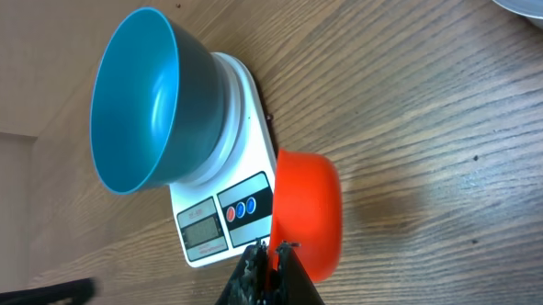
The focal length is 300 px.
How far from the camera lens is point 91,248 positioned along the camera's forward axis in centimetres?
53.5

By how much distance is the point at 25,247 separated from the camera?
80.0 centimetres

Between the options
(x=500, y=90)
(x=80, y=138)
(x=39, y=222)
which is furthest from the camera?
(x=39, y=222)

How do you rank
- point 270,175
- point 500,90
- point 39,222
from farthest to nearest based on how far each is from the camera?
1. point 39,222
2. point 270,175
3. point 500,90

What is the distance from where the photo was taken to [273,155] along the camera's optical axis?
0.270m

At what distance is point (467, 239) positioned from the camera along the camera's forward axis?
7.17 inches

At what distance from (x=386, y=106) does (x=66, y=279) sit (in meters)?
0.683

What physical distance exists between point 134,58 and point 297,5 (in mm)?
178

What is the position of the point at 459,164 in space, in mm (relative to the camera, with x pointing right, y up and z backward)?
(121, -8, -188)

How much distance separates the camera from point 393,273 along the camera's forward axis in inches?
8.17

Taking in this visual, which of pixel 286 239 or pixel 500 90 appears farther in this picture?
pixel 500 90

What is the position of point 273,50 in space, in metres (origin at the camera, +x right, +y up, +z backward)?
(0.002, 0.104, -0.303)

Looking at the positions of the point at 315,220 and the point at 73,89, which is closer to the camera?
the point at 315,220

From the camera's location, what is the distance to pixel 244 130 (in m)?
0.281

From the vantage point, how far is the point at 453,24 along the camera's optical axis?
0.653 feet

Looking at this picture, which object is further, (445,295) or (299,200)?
(445,295)

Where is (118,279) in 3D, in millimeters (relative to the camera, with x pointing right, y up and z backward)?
(-233, -195, -459)

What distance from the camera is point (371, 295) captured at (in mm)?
216

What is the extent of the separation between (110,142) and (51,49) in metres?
0.385

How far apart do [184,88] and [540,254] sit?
24.4cm

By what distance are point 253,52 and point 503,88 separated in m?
0.226

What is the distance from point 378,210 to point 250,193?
113mm

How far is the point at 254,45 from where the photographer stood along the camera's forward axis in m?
0.321
